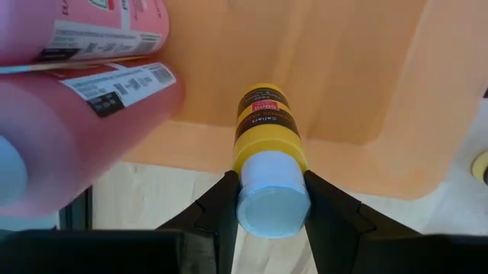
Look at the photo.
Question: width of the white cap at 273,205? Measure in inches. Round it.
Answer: 1 in

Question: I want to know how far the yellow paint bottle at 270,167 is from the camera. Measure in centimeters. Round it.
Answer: 9 cm

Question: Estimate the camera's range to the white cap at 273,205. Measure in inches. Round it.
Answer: 3 in

